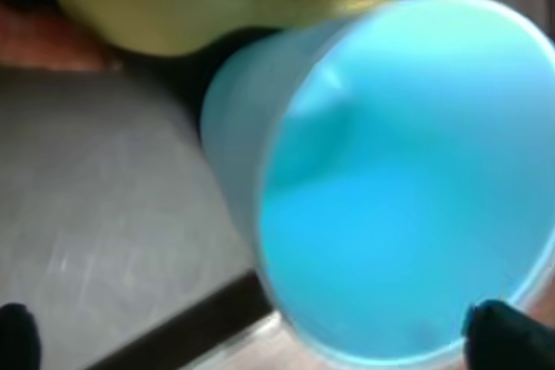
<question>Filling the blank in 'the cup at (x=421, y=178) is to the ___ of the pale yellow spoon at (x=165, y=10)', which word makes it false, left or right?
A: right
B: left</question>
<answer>B: left</answer>
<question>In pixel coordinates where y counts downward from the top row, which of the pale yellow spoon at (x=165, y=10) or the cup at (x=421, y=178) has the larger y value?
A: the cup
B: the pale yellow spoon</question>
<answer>A: the cup</answer>
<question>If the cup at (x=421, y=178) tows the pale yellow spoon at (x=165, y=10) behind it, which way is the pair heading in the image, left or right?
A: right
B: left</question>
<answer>A: right</answer>
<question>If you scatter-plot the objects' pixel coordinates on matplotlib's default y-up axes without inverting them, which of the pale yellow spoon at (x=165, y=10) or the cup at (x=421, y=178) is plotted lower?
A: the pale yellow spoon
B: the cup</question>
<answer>A: the pale yellow spoon</answer>
